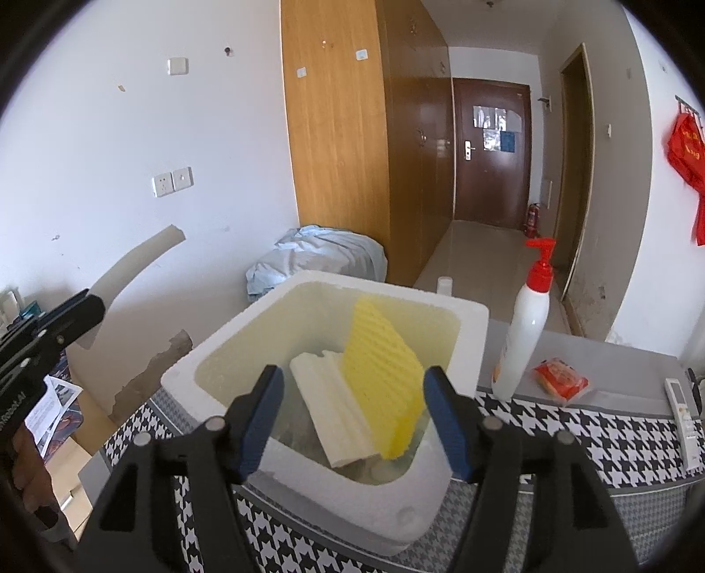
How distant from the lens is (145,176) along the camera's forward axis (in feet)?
2.311

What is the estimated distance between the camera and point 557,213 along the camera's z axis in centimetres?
195.1

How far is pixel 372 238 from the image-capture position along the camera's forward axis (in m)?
1.425

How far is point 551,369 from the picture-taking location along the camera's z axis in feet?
0.944

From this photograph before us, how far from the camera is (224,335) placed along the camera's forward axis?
0.594ft

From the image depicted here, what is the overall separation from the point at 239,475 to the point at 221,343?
131mm

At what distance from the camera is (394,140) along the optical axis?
117.9 cm

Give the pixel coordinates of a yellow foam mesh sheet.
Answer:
(384, 384)

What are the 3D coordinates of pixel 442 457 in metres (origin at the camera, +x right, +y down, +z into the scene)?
(0.039, 0.068, 0.097)

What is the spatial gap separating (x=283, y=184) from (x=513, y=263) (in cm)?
214.5

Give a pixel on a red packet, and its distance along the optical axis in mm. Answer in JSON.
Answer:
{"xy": [562, 381], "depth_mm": 264}

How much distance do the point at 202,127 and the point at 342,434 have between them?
123.8 cm

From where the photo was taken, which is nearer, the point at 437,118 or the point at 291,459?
the point at 291,459

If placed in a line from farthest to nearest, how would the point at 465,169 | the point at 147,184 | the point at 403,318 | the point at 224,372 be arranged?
the point at 465,169, the point at 147,184, the point at 403,318, the point at 224,372

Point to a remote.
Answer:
(683, 410)

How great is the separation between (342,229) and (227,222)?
63.4cm

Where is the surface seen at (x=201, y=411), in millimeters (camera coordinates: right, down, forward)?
(-83, 61, 122)

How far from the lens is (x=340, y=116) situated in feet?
3.698

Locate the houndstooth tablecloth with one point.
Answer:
[624, 449]

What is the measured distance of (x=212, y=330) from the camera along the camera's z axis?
1.175m

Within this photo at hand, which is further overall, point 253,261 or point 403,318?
point 253,261
